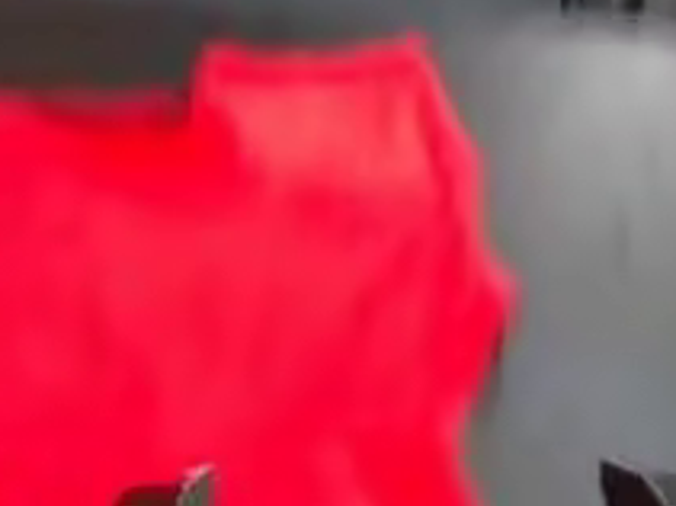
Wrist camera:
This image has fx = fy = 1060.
[request] Report the depth difference of the point at 97,289 with respect to the point at 20,485. Report lengths in millimeters.
[reply] That's about 112 millimetres.
[request] Report the depth difference of the point at 539,129 with respect to the point at 450,424. Report lengths in millimeters.
[reply] That's about 260 millimetres.
[request] Report the depth difference of the point at 587,353 with respect to the point at 488,494. Report lengths in millimeters.
[reply] That's about 80 millimetres.
[request] Calculate the distance from the point at 450,424 to the point at 587,353. Report lengths in millimeters.
[reply] Looks like 89 millimetres.
[request] Range to the point at 238,334, in millimeters?
[reply] It's roughly 492 millimetres from the lens.
